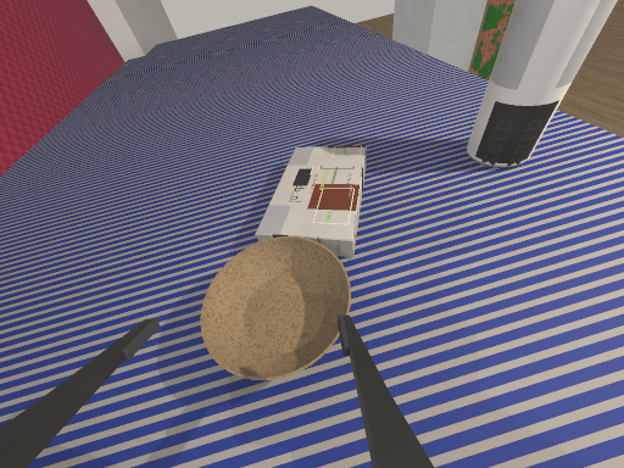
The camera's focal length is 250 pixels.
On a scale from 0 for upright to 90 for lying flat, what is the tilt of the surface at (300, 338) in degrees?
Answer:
89
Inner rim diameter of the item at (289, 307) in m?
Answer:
0.089
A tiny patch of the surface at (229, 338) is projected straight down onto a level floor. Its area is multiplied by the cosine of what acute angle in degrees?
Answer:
47
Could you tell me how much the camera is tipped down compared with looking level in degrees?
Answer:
48
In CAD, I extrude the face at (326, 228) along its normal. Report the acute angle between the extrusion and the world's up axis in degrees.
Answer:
0
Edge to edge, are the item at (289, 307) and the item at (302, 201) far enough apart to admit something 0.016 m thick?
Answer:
No.
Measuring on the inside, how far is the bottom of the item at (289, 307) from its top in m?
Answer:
0.022
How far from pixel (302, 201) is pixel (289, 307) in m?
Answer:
0.090
